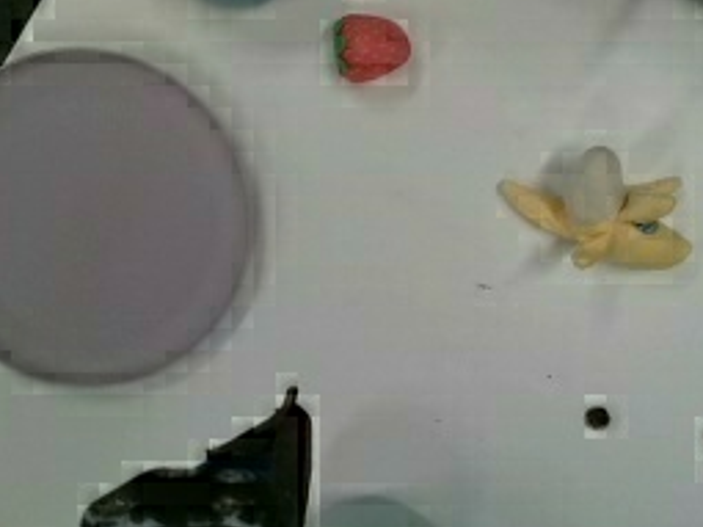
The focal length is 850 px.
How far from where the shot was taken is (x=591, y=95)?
64.1 cm

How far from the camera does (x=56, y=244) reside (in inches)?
22.45

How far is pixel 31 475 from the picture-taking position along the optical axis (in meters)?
0.591

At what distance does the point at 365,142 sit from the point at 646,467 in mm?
315

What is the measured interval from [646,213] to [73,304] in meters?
0.397

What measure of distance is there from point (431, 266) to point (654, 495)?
234 millimetres

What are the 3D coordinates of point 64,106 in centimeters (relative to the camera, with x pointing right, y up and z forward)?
(-19.2, 10.5, 57.2)

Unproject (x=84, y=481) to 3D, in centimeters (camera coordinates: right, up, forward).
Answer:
(-18.6, -15.2, 59.0)

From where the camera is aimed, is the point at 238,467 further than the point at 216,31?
No

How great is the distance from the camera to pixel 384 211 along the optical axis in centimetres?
61.4

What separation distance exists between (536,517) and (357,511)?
0.129m

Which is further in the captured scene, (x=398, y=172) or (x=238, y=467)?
(x=398, y=172)

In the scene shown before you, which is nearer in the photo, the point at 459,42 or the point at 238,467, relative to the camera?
the point at 238,467

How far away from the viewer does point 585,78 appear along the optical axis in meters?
0.642

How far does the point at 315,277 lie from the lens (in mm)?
609

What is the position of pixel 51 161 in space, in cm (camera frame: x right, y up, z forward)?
(-20.2, 6.8, 57.2)

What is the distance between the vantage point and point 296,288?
24.02 inches

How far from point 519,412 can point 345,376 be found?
13.0 cm

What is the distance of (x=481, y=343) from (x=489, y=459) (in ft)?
0.272

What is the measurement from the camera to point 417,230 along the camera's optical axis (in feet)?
2.040

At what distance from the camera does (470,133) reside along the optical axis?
2.069 ft
